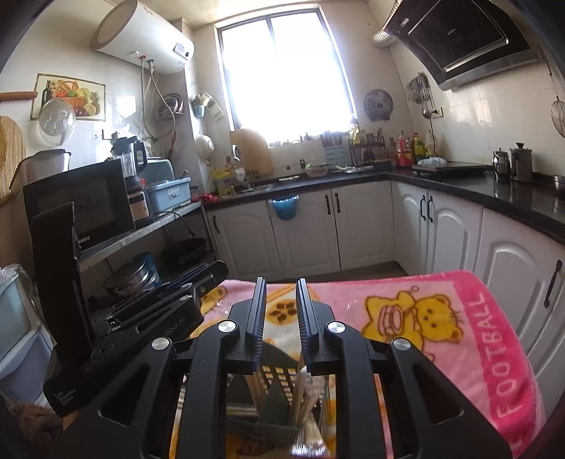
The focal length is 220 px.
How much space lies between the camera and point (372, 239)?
1.391 meters

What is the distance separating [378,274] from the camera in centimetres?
136.3

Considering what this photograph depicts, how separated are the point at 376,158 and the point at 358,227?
2.193ft

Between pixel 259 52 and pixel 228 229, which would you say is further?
pixel 259 52

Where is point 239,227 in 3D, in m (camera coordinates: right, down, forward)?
(-0.279, -0.031, 1.442)

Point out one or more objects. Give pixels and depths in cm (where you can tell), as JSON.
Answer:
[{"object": "pink-blanketed desk", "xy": [459, 318]}, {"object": "dark slotted utensil holder", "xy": [279, 399], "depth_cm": 18.4}]

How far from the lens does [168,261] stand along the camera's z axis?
1.258 m

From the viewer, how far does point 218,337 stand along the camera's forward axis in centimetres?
7.2

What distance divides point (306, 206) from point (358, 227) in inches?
14.93

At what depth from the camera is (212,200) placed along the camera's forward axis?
137.7 centimetres

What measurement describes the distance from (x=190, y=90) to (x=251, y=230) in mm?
1339

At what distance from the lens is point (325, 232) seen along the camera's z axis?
140.1 centimetres

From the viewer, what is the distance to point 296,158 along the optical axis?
71.29 inches

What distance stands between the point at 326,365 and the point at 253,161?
1.880 meters

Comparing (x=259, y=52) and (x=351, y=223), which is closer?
(x=351, y=223)

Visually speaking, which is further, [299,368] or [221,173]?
[221,173]

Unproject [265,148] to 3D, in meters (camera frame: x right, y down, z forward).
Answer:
(-0.131, -0.724, 1.789)

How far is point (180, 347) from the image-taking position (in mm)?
71
